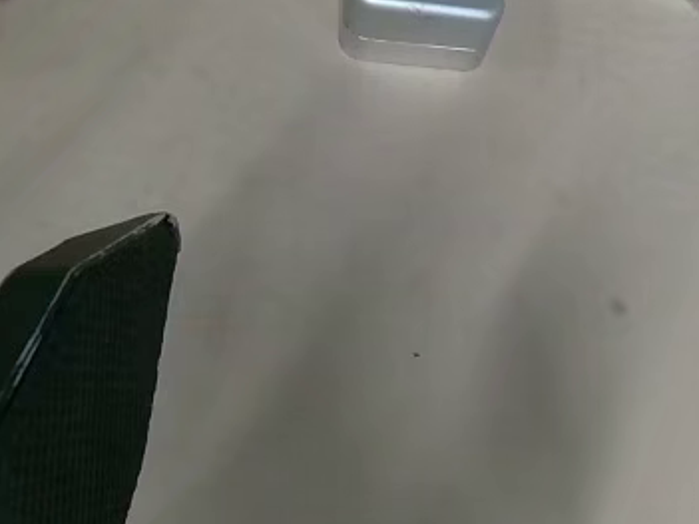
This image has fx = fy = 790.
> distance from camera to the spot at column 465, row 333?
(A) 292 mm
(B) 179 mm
B
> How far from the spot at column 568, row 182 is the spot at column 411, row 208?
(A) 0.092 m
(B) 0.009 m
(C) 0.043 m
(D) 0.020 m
C
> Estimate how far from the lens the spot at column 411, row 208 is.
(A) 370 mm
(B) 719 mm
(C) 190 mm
C
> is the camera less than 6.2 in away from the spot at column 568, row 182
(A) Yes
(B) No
B
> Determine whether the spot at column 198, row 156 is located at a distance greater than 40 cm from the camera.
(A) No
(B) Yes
A
